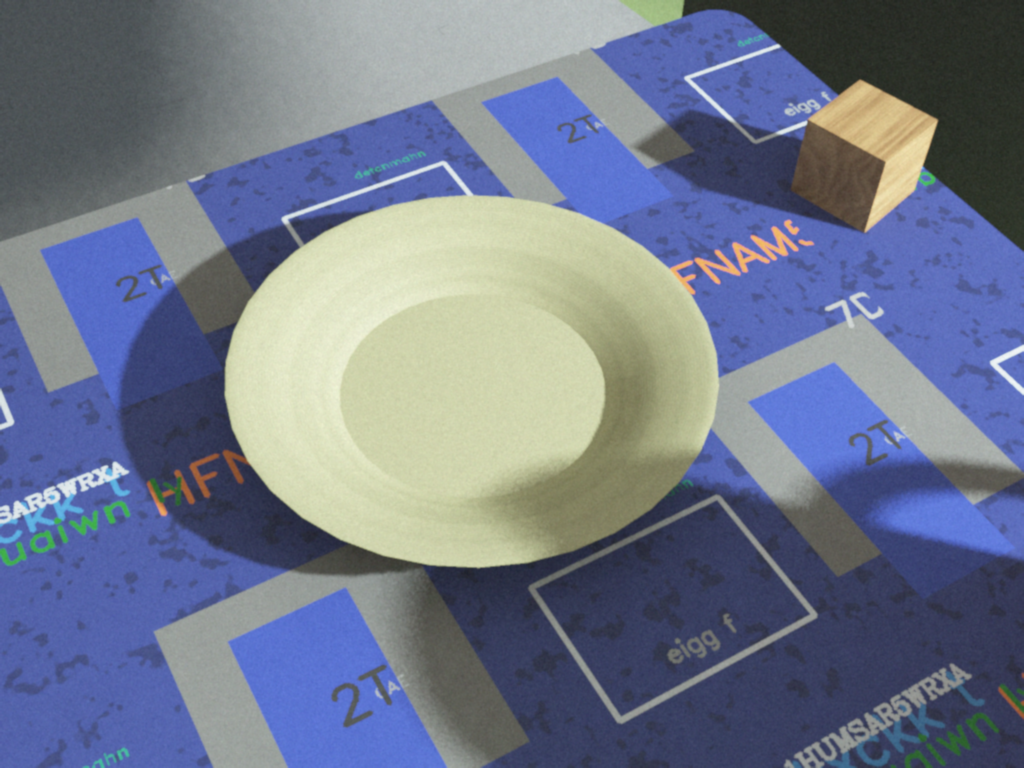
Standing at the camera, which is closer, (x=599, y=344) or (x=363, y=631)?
(x=363, y=631)

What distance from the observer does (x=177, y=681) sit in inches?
12.67

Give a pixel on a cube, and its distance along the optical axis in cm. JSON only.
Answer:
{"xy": [862, 155], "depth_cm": 41.7}

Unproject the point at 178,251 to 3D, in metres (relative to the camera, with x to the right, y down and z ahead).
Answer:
(-0.110, -0.044, 0.422)

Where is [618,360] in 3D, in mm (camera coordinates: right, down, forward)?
(32, -7, 385)

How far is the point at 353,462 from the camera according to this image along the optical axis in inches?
14.13

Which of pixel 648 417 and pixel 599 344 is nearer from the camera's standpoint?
pixel 648 417

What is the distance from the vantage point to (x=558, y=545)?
12.95 inches

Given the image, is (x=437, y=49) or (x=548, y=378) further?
(x=437, y=49)

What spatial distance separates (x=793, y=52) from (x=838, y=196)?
540mm

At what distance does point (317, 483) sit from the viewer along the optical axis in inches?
13.58

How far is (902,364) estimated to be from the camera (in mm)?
396

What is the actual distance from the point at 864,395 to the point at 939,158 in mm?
538

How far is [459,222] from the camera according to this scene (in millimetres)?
412

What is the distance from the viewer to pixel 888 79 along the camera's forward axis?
873mm

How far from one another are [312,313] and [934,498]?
190mm

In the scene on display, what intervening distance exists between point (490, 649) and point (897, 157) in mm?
212

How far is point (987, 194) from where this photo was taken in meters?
0.849
